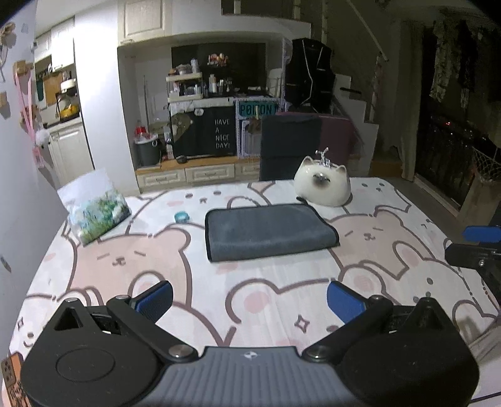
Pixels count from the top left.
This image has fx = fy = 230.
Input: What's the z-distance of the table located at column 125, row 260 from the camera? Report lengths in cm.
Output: The distance from the camera to the table located at column 125, row 260 is 48.8 centimetres.
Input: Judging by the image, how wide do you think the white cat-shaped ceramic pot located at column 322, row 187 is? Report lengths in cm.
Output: The width of the white cat-shaped ceramic pot located at column 322, row 187 is 17.3 centimetres.
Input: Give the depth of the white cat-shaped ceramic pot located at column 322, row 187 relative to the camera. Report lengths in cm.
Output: Measured from the camera, the white cat-shaped ceramic pot located at column 322, row 187 is 63.9 centimetres away.
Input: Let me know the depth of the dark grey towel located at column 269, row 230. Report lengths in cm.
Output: The dark grey towel located at column 269, row 230 lies at roughly 56.2 centimetres from the camera.
